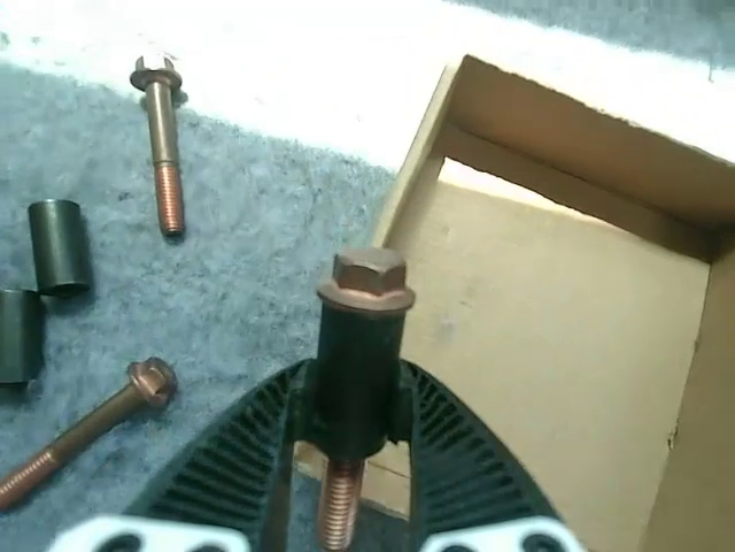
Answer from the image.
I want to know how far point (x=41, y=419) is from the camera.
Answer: 19.4 cm
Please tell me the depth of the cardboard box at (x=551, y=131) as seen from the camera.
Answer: 21.2 cm
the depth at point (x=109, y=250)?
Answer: 21.0 cm
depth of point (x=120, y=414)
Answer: 18.9 cm
